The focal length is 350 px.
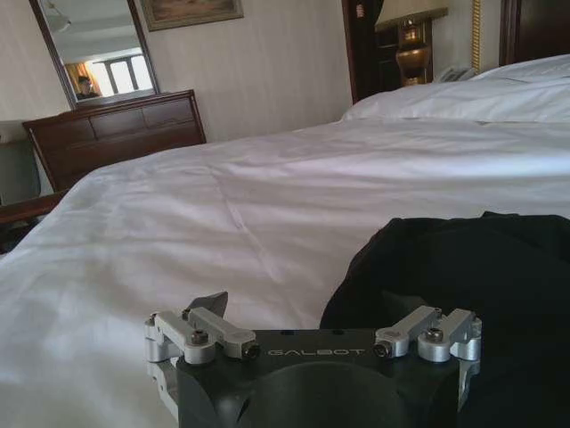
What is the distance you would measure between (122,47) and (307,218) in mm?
3003

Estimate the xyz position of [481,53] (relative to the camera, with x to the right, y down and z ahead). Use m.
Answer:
(1.134, -0.961, 2.022)

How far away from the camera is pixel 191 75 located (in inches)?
119.76

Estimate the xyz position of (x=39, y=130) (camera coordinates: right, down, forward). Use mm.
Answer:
(-1693, -603, 2388)

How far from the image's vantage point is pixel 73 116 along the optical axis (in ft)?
7.96

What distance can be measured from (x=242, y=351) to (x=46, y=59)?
3.38 meters

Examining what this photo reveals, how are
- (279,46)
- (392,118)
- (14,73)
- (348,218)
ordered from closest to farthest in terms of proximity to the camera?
(348,218), (392,118), (14,73), (279,46)

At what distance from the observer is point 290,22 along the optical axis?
10.441ft

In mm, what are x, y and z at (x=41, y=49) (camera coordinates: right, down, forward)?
(-1858, -1282, 2642)

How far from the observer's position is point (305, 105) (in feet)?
11.31

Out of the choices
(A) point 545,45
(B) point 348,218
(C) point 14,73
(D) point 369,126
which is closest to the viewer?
(B) point 348,218

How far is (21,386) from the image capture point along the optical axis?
25.4cm

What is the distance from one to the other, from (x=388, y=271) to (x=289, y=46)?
340.9 centimetres

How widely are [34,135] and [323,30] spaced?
257.2cm

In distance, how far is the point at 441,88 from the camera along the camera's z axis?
1.09 m

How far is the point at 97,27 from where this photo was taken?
8.821 ft

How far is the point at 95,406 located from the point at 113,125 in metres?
2.68

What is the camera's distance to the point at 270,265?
1.157ft

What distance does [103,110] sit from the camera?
2.48m

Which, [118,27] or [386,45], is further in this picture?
[386,45]

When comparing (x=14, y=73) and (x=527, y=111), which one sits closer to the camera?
(x=527, y=111)

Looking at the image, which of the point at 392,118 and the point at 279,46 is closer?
the point at 392,118

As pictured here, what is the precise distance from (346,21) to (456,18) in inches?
53.01
